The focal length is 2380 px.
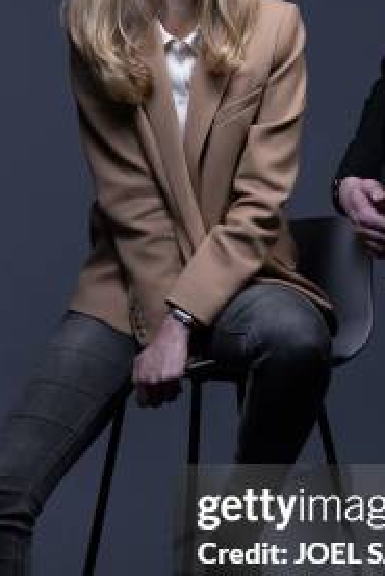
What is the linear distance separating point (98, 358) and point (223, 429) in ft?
6.58

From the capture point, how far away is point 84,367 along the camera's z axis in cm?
389

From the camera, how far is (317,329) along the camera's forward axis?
3794 millimetres

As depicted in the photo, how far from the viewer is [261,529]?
3.88 metres

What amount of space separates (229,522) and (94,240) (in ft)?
1.87

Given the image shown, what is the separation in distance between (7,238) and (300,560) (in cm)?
174

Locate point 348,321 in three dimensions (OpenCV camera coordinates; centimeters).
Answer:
(27, 6, 411)

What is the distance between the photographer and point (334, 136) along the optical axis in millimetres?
5785

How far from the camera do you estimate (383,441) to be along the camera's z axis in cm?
575

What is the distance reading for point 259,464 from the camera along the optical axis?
3802 mm

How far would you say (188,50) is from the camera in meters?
4.03

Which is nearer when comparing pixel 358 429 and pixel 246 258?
pixel 246 258

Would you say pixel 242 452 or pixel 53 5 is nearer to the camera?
pixel 242 452

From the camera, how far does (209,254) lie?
388 cm

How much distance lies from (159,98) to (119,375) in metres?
0.47

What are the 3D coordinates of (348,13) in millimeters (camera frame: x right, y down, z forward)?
(384, -676, 5850)

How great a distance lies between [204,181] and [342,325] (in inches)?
14.2

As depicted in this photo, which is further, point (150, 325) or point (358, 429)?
point (358, 429)

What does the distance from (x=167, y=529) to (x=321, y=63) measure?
1201 mm

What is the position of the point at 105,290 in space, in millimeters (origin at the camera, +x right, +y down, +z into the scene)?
(-147, 4, 3999)

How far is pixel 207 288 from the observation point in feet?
12.6
